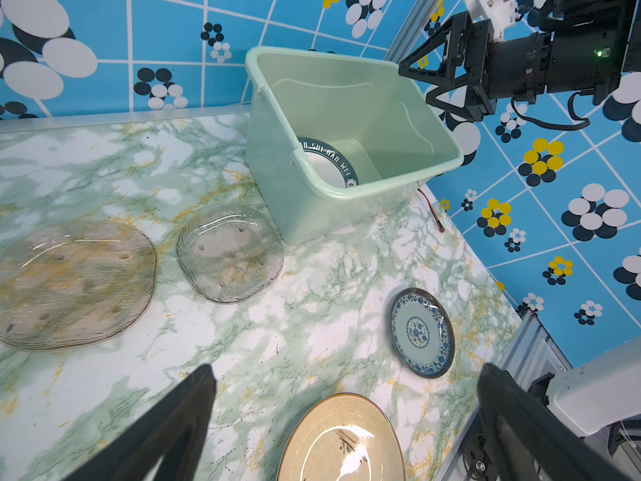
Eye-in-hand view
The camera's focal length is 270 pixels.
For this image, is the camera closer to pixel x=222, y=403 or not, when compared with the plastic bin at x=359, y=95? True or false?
True

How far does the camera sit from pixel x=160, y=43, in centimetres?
43.0 centimetres

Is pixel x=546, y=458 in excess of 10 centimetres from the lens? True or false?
False

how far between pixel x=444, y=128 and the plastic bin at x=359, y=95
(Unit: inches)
7.4 inches

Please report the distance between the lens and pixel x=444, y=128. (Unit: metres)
0.512 metres

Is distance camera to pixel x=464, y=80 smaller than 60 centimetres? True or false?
True

